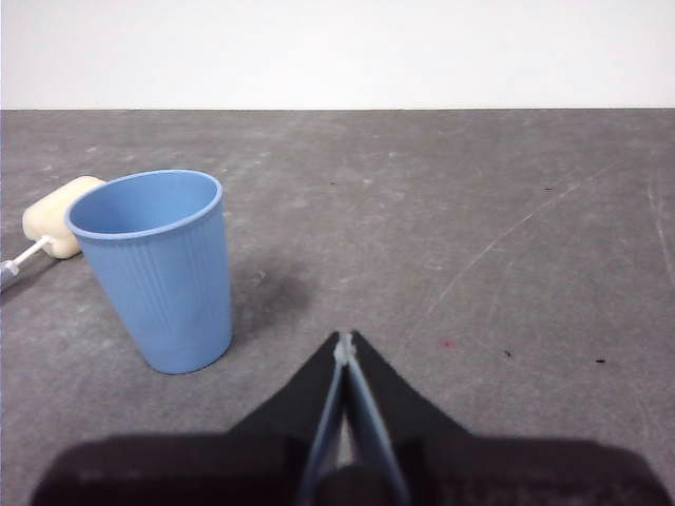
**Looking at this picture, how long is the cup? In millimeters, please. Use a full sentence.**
Measured end to end, the cup is approximately 124 mm.

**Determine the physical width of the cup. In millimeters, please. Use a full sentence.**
To fit around the cup, the fingers should spread 69 mm.

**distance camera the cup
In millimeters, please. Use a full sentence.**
The z-distance from the camera to the cup is 261 mm.

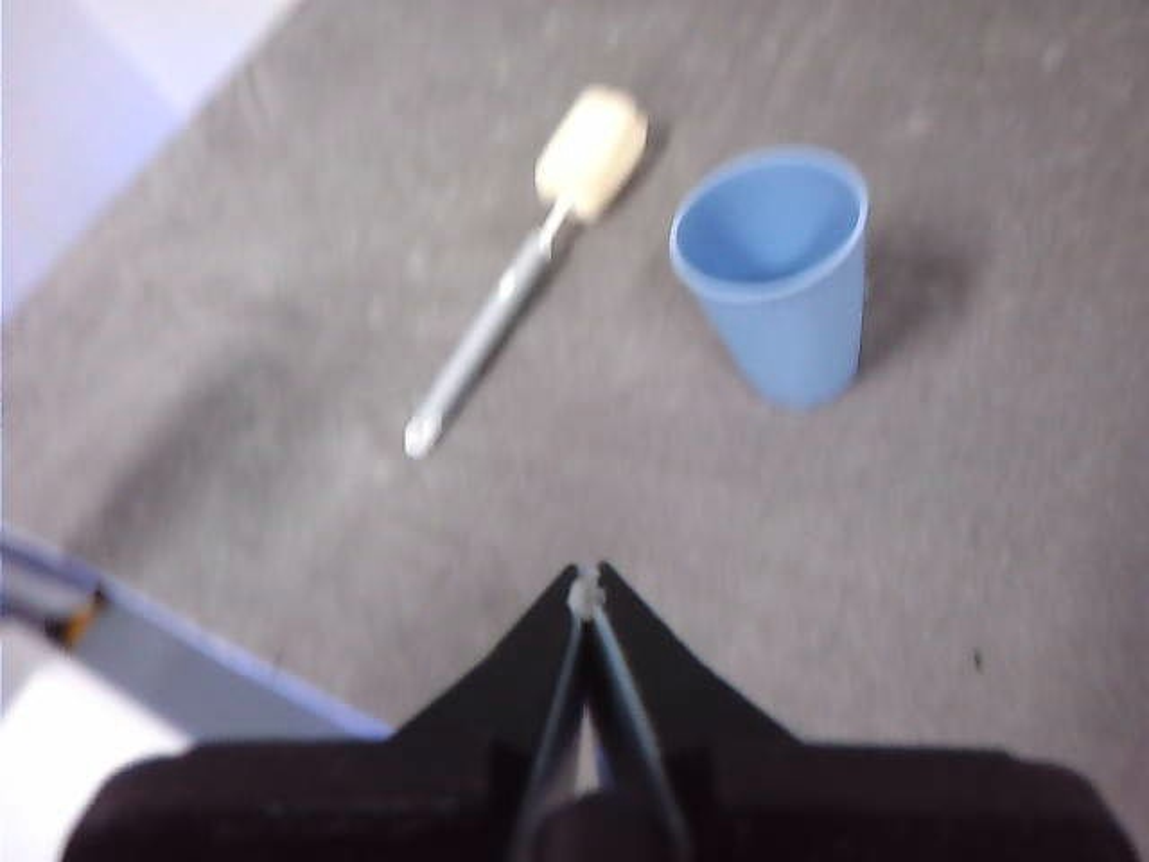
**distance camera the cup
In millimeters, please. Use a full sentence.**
The z-distance from the camera to the cup is 393 mm.

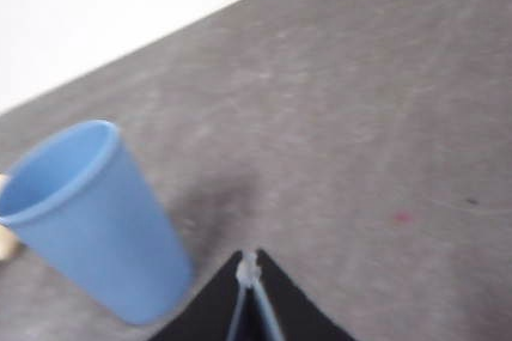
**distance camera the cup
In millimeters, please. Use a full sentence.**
The z-distance from the camera to the cup is 269 mm.

